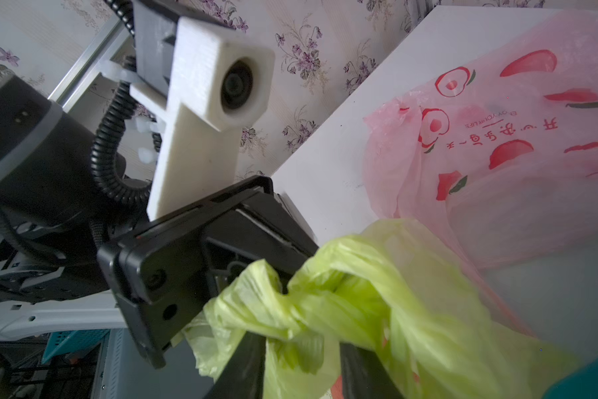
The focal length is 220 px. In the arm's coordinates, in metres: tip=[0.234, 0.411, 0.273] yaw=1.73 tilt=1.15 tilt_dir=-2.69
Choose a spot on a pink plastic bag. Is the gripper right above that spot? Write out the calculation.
Pink plastic bag: at (491, 158)
Where the gripper would land: (414, 351)
Offset right in the image ≈ 0.161 m
Offset up in the image ≈ 0.219 m
Image right, in the arm's axes = (cos(yaw), sin(yaw)) = (cos(1.73), sin(1.73)) = (-0.159, 0.987)
Image up, in the arm's axes = (-sin(yaw), cos(yaw)) = (-0.987, -0.159)
Move = offset right × image right + offset up × image up = 0.161 × (-0.159, 0.987) + 0.219 × (-0.987, -0.159) = (-0.242, 0.124) m
Target = tip + move = (0.234, 0.411) + (-0.242, 0.124) = (-0.008, 0.535) m
Distance to move = √((-0.242)² + 0.124²) = 0.272 m
Lined up (within 0.02 m)? 0.272 ≥ 0.02, so no
